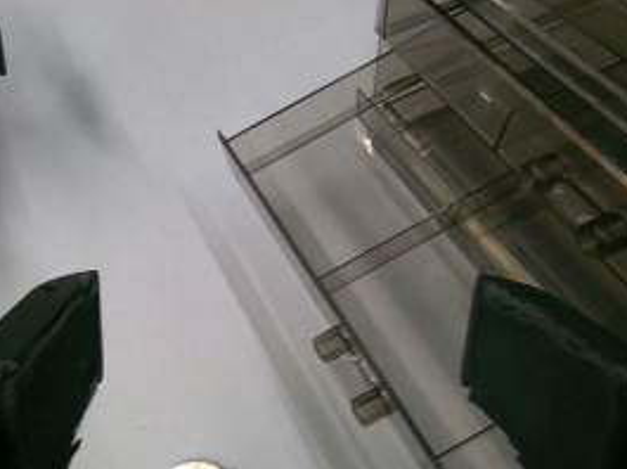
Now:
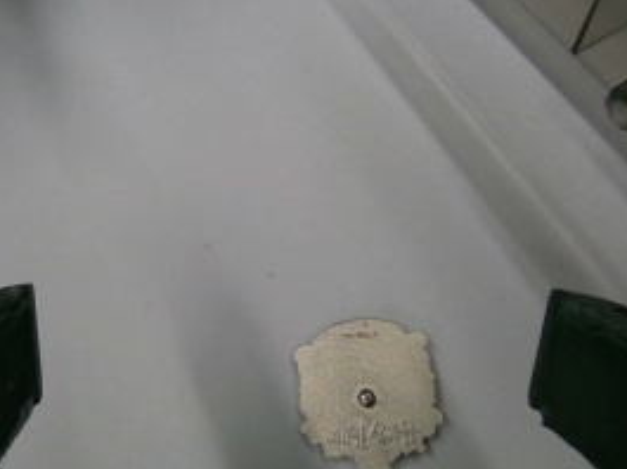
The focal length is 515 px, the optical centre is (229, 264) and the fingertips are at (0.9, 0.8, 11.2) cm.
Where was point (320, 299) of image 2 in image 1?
[171, 446]
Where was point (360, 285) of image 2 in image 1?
[199, 436]
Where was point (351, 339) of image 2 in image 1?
out of view
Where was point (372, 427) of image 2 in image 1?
out of view
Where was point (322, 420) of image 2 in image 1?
out of view
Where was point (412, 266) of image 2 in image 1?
[231, 424]
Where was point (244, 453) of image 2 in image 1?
out of view
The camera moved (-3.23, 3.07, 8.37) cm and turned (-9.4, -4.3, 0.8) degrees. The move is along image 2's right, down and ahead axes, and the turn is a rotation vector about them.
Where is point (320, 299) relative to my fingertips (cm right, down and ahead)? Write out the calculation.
Same point in image 1: (171, 446)
Lens distortion: small
Without the rotation = (171, 446) rotated by (9.4, 4.3, -0.8) degrees = (213, 355)
Parallax in x = 213 - 320 = -107 px
Pixels from centre = 213 - 229 = -16 px
Depth = (focal length * move right - pixels from centre * move ahead) / parallax = (515 * (-3.23) - (-16) * 8.37) / (-107) = (-1663.45 - (-133.92)) / (-107) = -1529.53 / (-107) = 14.3 cm
Right of the camera = (x - centre x) * depth / focal length = (320 - 229) * 14.3 / 515 = 2.5 cm
Down from the camera = (y - centre y) * depth / focal length = (299 - 264) * 14.3 / 515 = 1.0 cm
From the fingertips = (right, down, depth) - fingertips = (2.5, 1.0, 14.3) - (0.9, 0.8, 11.2) = (1.6, 0.2, 3.1) cm
Between the fingers? no
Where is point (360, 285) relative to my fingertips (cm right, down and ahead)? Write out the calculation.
Same point in image 1: (199, 436)
Lens distortion: small
Without the rotation = (199, 436) rotated by (9.4, 4.3, -0.8) degrees = (240, 346)
Parallax in x = 240 - 360 = -120 px
Pixels from centre = 240 - 229 = 11 px
Depth = (focal length * move right - pixels from centre * move ahead) / parallax = (515 * (-3.23) - 11 * 8.37) / (-120) = (-1663.45 - 92.07) / (-120) = -1755.52 / (-120) = 14.6 cm
Right of the camera = (x - centre x) * depth / focal length = (360 - 229) * 14.6 / 515 = 3.7 cm
Down from the camera = (y - centre y) * depth / focal length = (285 - 264) * 14.6 / 515 = 0.6 cm
From the fingertips = (right, down, depth) - fingertips = (3.7, 0.6, 14.6) - (0.9, 0.8, 11.2) = (2.8, -0.2, 3.4) cm
Between the fingers? no
